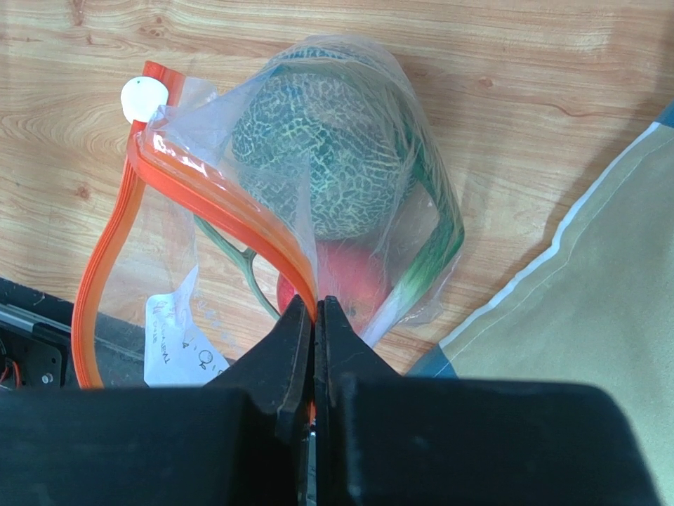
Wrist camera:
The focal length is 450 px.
1. Please tell me the depth of point (473, 282) as seen from the camera. In cm, please. Digits only.
34.0
2. Tell me the distance from the viewpoint to point (576, 410). In cm, please. Digits only.
3.4
3. which one closer to camera, point (574, 199) or point (672, 466)?
point (672, 466)
